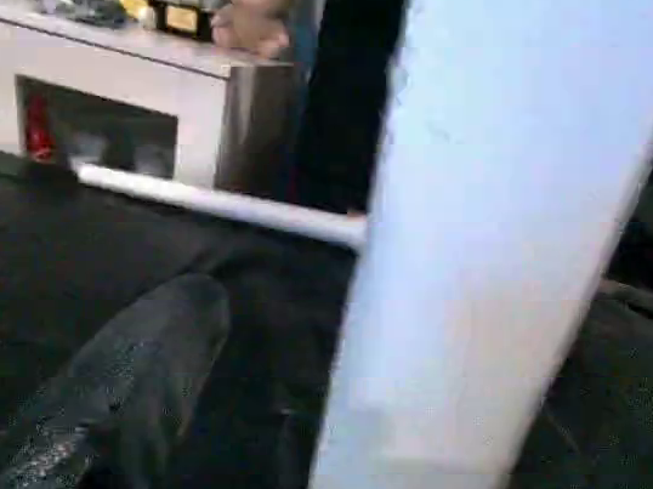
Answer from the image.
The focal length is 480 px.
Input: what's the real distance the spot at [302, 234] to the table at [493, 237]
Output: Approximately 525 mm
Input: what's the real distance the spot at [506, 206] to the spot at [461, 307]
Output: Approximately 15 mm
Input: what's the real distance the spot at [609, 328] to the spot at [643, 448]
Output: Approximately 18 mm
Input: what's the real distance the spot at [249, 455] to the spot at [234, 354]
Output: Approximately 98 mm
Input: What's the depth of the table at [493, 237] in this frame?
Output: Approximately 62 mm
